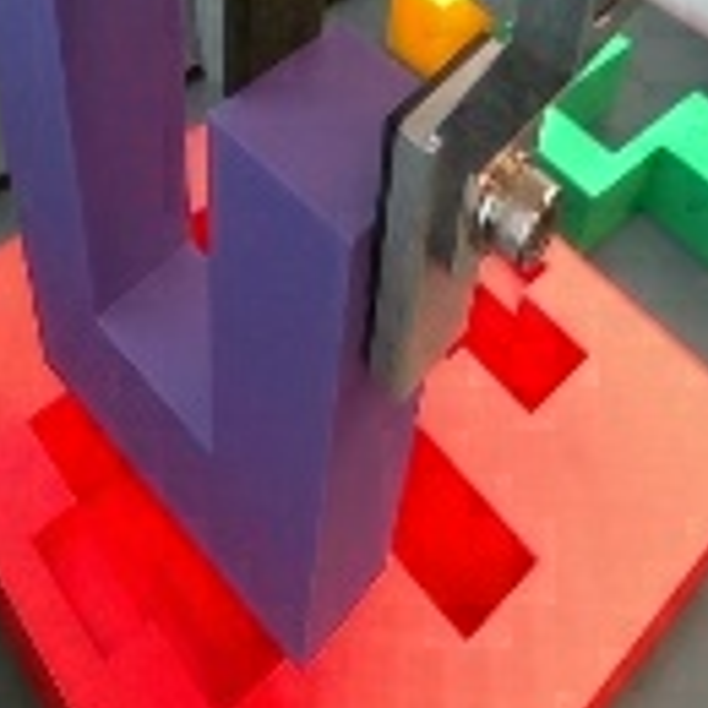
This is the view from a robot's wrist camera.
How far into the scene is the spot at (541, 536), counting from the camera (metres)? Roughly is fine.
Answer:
0.27
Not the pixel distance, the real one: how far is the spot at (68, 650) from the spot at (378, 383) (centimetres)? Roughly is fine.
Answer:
14
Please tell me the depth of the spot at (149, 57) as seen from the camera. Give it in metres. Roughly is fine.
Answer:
0.18
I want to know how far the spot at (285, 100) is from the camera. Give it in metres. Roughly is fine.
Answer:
0.14
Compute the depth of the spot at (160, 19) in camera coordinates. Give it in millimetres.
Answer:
182
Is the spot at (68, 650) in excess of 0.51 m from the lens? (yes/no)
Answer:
No.
